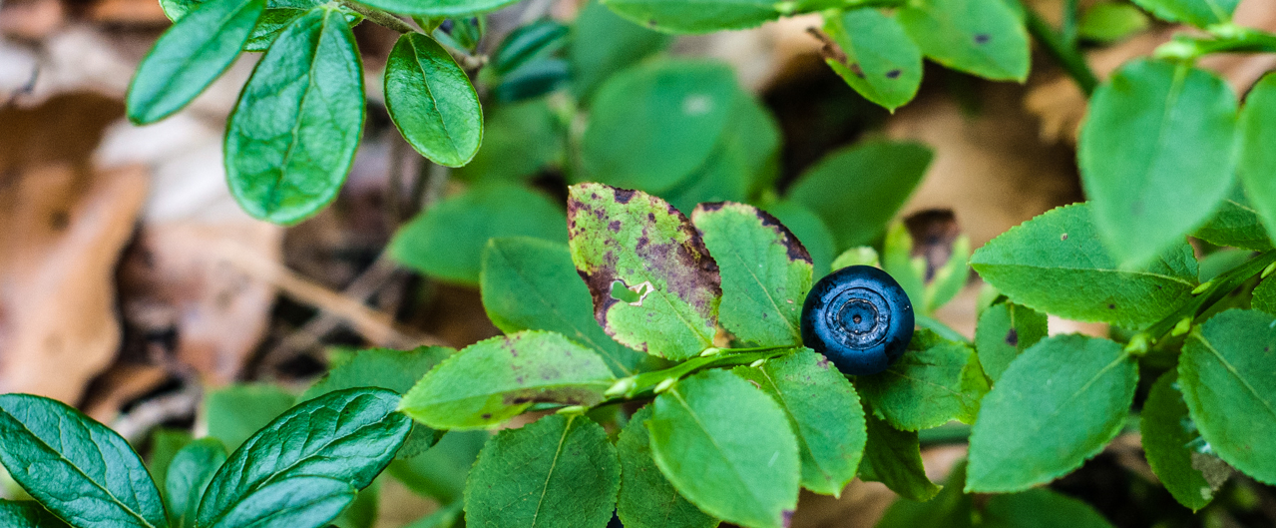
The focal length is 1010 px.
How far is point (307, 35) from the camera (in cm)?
6.6
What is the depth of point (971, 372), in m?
0.07
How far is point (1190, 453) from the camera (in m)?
0.07
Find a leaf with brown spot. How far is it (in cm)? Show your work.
Location: (507, 381)
Edges: (399, 404), (604, 363)
Size in pixels = sqrt((604 - 399)^2 + (404 - 363)^2) = 209 px
True size: about 1.3 cm
Distance from the camera = focal length * true size / size in pixels = 1010 * 1.3 / 209 = 6.3 cm
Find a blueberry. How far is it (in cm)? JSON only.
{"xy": [858, 319], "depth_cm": 7.2}
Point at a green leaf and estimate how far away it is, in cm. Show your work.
Location: (1082, 273)
Edges: (978, 251), (1189, 293)
Size in pixels = sqrt((1189 - 978)^2 + (293 - 251)^2) = 215 px
True size: about 1.5 cm
Distance from the camera = focal length * true size / size in pixels = 1010 * 1.5 / 215 = 7.0 cm
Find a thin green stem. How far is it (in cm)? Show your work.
Location: (688, 368)
Edges: (599, 404), (798, 348)
Size in pixels = sqrt((798 - 599)^2 + (404 - 348)^2) = 207 px
True size: about 1.4 cm
Distance from the camera = focal length * true size / size in pixels = 1010 * 1.4 / 207 = 6.8 cm
